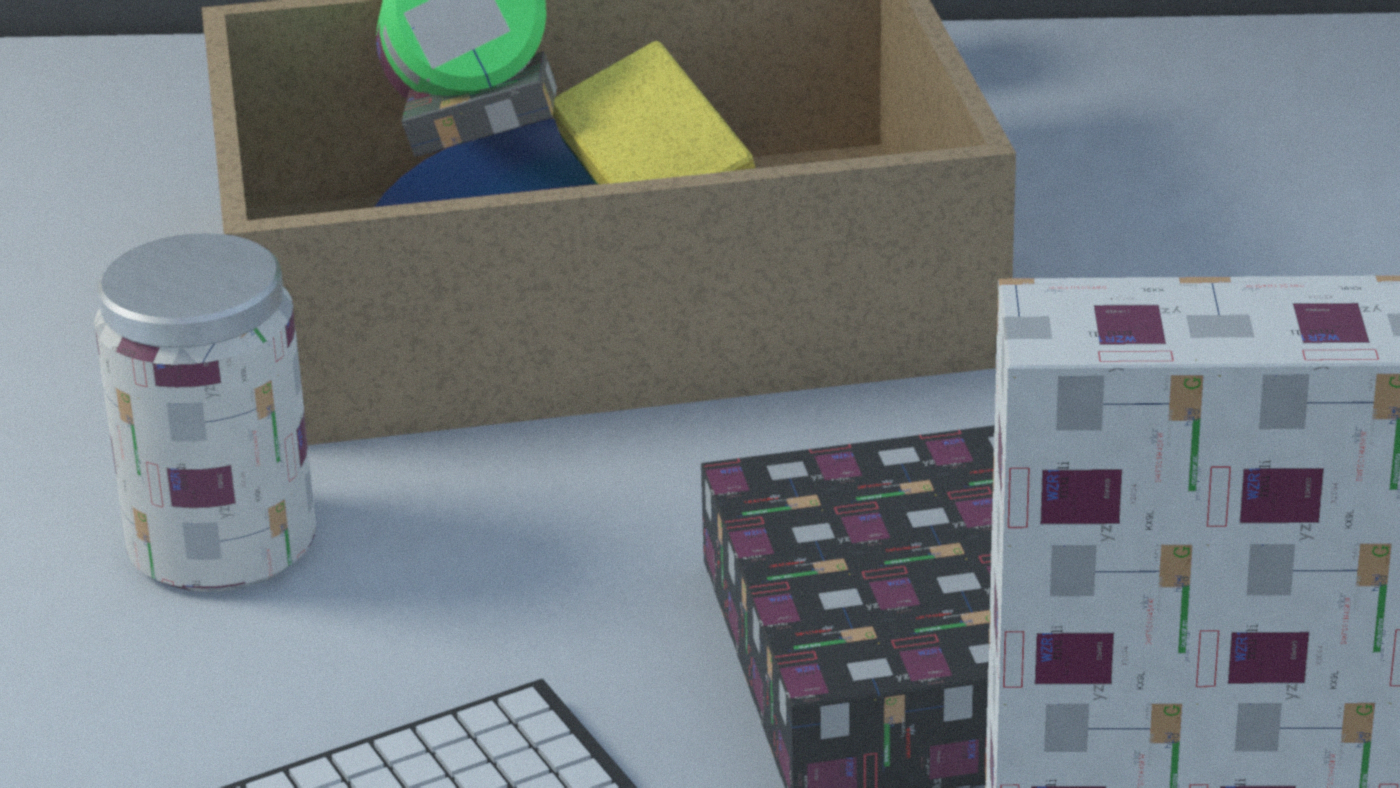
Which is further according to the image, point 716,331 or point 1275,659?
point 716,331

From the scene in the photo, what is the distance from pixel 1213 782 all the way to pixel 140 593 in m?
0.555

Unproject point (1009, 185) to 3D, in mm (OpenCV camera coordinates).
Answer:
(150, -101, 1557)

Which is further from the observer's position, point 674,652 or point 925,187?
point 925,187

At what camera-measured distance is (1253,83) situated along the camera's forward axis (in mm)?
1879

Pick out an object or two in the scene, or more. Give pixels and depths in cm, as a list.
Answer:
- sponge (645, 123): 162.6 cm

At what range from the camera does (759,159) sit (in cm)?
180.6

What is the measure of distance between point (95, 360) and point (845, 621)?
0.493 m

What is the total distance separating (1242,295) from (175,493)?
1.815ft

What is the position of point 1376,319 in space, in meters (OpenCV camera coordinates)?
(0.221, -0.024, 1.050)

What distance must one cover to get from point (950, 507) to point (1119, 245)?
0.356 metres

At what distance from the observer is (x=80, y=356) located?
5.393 feet

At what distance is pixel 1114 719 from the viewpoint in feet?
3.617

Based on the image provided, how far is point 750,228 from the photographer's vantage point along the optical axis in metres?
1.545

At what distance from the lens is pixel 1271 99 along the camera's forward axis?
1.860 meters

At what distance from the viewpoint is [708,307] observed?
156.3 cm

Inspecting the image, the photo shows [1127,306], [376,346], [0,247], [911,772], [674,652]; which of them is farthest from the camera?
[0,247]

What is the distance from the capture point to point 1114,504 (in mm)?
1057
